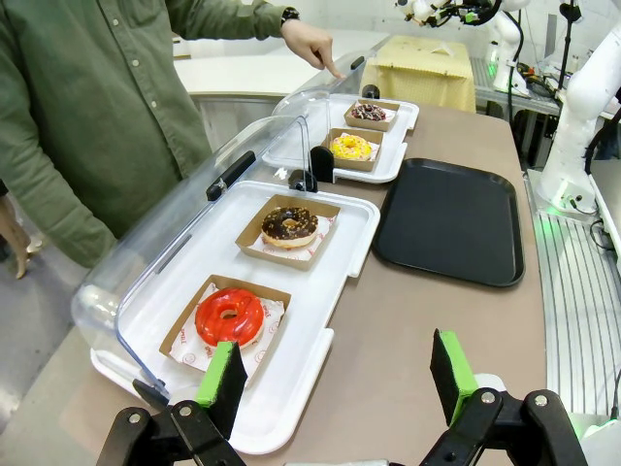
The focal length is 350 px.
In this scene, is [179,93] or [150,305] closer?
[150,305]

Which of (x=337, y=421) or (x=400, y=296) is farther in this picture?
(x=400, y=296)

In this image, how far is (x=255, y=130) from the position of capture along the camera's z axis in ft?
1.658

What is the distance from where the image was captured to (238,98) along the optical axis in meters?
1.283

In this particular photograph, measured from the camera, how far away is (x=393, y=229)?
1.975 ft

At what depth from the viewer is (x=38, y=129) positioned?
1.289 ft

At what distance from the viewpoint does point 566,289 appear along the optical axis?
0.629 m

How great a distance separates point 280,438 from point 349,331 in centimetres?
17.4

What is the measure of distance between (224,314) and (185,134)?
0.362 meters

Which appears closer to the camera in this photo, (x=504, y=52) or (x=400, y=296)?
(x=400, y=296)

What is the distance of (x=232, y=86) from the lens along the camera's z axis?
51.69 inches

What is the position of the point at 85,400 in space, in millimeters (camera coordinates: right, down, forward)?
(-321, 207, 381)

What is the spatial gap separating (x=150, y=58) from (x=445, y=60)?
6.150ft

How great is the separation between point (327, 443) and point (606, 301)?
69.3 cm

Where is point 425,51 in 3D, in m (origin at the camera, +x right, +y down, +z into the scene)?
(0.699, -1.291, 1.947)

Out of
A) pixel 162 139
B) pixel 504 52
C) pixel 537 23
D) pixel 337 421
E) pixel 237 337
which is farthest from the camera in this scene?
pixel 537 23

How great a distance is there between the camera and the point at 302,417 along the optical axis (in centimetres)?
37.6

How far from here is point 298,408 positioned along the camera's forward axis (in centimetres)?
36.5

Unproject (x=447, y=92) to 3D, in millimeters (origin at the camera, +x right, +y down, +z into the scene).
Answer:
(720, -878, 1714)

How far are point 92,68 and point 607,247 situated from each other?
3.892ft

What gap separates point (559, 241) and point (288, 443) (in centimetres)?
79.0

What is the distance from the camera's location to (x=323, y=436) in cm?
35.8

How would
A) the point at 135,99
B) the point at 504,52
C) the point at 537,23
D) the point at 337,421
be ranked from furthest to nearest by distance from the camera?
the point at 537,23 → the point at 504,52 → the point at 135,99 → the point at 337,421
